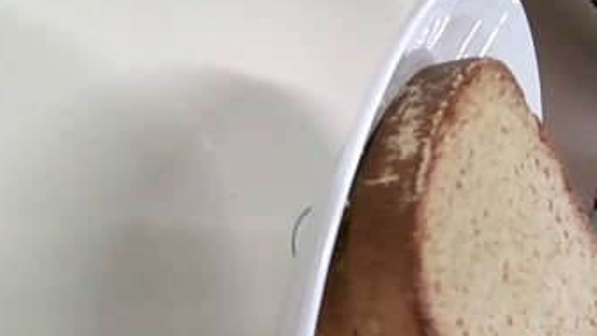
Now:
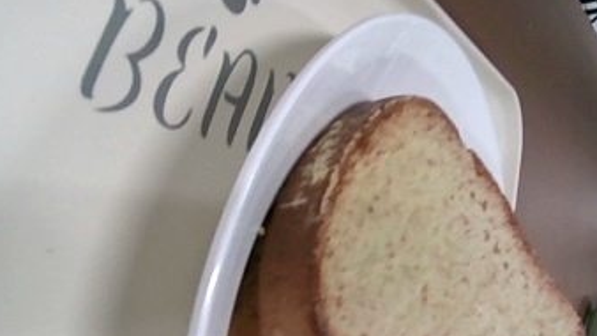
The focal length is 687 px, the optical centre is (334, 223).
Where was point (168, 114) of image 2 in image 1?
out of view
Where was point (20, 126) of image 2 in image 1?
out of view
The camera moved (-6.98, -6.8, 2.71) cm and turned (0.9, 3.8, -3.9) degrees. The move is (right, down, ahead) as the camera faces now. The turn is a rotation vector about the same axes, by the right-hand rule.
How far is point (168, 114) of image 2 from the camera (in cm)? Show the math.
Match in image 1: out of view, so can't triangulate
Depth ≈ 17.4 cm
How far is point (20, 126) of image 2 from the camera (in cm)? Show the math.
Match in image 1: out of view, so can't triangulate
Depth ≈ 13.8 cm
